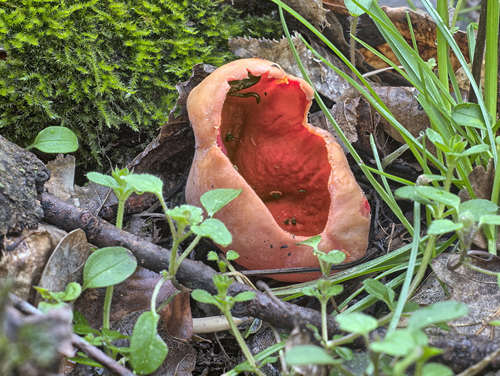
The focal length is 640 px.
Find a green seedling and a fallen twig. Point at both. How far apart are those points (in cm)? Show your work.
Green seedling: pixel (126, 266), depth ≈ 10.6 cm
Fallen twig: pixel (185, 270), depth ≈ 11.2 cm
Gap across the image ≈ 0.9 cm
Depth gap = 11.2 − 10.6 = 0.6 cm
Total distance = √(gap across the image² + depth gap²) = √(0.9² + 0.6²) = 1.1 cm
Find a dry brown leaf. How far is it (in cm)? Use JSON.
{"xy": [290, 65], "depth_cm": 16.0}
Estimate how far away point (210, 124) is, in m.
0.127
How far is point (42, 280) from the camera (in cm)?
10.6
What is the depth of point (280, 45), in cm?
15.9
